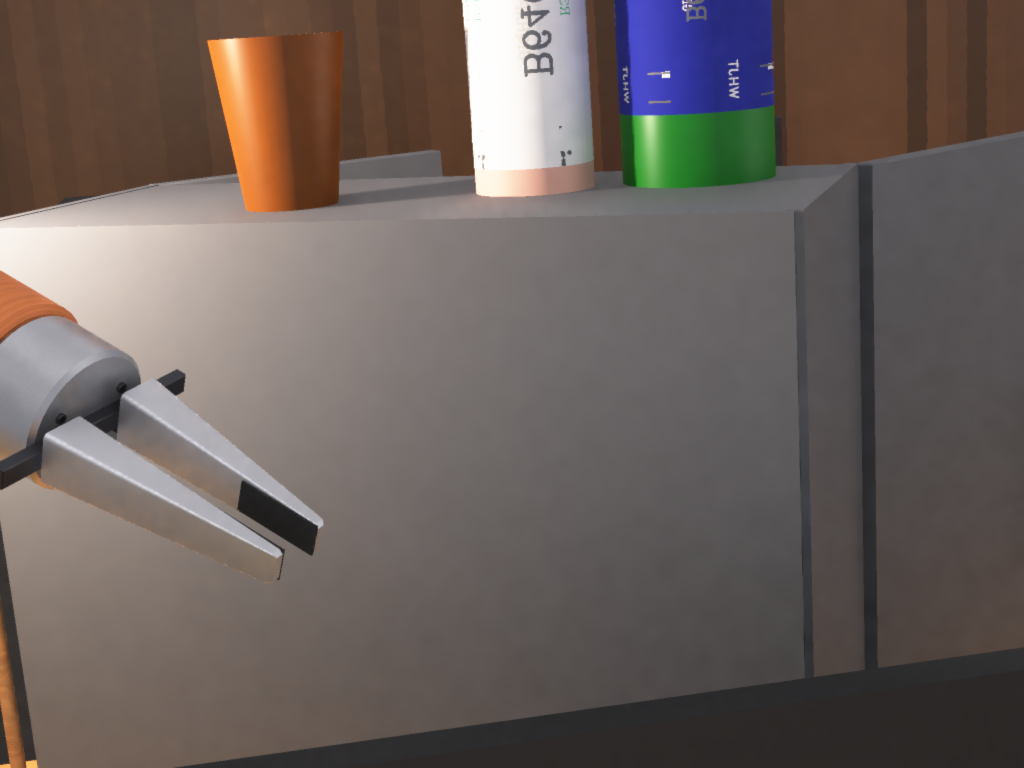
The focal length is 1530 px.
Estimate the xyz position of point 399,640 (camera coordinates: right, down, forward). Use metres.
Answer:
(-0.063, 0.143, 0.849)

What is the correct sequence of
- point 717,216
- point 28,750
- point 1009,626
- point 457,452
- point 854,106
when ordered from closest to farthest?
1. point 717,216
2. point 457,452
3. point 1009,626
4. point 28,750
5. point 854,106

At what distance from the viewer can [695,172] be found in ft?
2.752

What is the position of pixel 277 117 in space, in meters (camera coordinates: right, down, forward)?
(-0.129, -0.147, 0.841)

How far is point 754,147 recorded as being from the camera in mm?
845

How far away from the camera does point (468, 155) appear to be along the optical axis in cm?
346.8

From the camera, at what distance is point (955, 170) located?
3.150 feet

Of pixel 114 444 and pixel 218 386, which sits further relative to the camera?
pixel 218 386

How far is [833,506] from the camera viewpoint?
831 mm

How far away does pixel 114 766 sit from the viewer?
3.083 ft

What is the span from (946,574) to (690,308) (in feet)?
1.227

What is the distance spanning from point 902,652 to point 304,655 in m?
0.390

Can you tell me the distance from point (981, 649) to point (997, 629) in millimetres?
23

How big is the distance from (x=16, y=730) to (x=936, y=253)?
28.60 inches

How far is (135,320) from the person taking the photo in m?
0.856

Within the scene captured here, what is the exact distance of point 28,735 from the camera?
1.627 m

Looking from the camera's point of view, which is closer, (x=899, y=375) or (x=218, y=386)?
(x=218, y=386)

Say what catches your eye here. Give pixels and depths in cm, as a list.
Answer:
- cup (283,117): 84.2 cm
